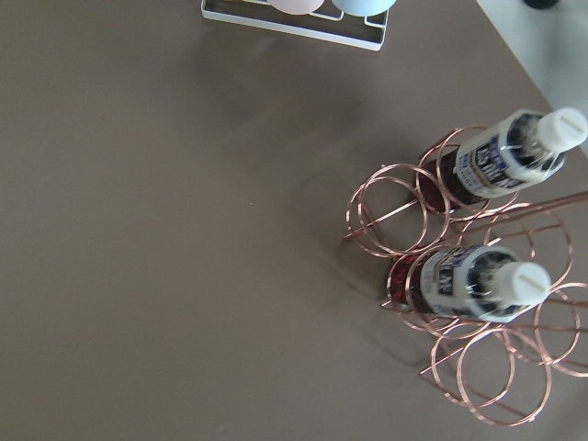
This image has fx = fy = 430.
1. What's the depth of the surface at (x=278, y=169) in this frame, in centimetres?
51
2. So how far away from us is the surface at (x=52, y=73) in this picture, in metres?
0.50
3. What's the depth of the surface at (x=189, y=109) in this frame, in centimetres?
51
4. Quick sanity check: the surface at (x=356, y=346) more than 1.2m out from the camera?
no
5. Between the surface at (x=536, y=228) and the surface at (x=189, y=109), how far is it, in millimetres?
452
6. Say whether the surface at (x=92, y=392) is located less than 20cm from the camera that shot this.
no
